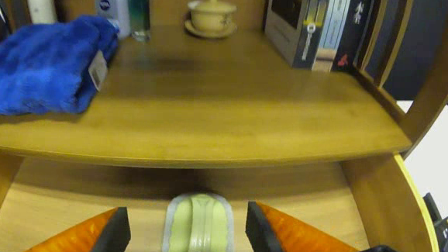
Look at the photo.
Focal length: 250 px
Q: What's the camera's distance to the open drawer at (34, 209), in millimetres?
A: 255mm
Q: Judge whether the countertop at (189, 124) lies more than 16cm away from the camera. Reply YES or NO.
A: YES
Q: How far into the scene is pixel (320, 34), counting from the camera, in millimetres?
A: 324mm
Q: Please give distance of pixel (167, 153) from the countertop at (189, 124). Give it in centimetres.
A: 4.6cm
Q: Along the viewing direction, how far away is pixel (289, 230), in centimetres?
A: 11.8cm
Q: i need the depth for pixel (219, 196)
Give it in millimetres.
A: 311mm
